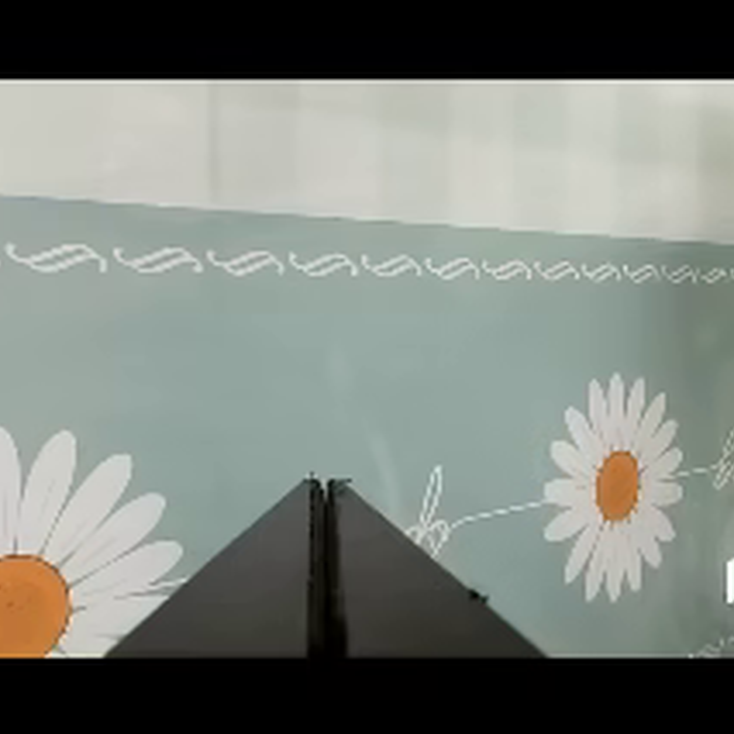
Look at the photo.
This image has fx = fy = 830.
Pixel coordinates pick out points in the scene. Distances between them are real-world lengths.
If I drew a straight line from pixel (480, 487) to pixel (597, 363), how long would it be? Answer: Approximately 4.0 in
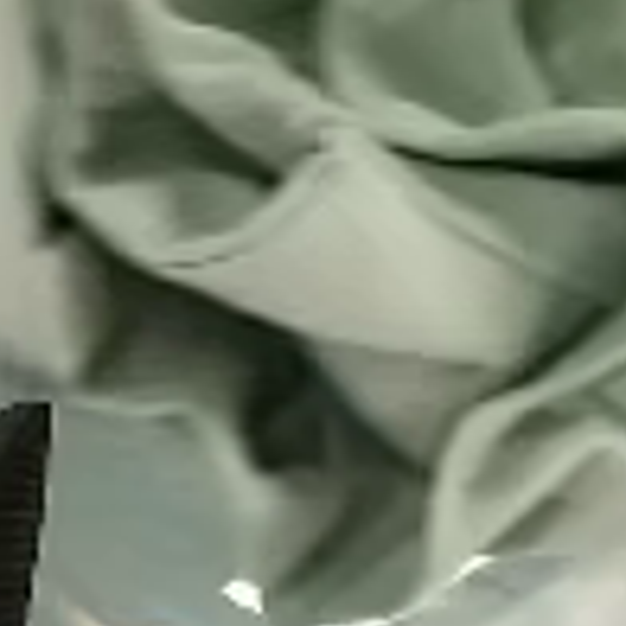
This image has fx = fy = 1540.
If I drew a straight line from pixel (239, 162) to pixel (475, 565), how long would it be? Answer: Approximately 4.9 in
